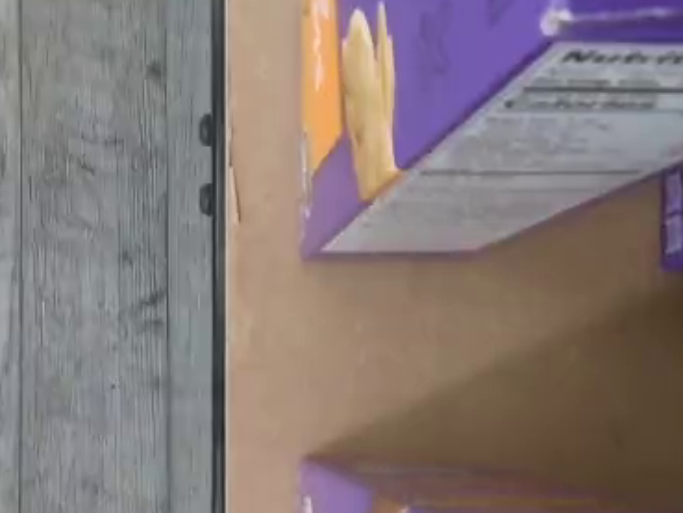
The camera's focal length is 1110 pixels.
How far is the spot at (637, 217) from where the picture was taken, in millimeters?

That's 316 millimeters.

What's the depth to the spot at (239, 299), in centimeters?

30.0 centimeters or so.

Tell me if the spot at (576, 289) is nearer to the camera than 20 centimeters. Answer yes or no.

no

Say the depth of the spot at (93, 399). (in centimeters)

The depth is 35.6 centimeters.

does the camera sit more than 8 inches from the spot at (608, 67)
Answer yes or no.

no

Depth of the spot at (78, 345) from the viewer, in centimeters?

Roughly 35.7 centimeters from the viewpoint.

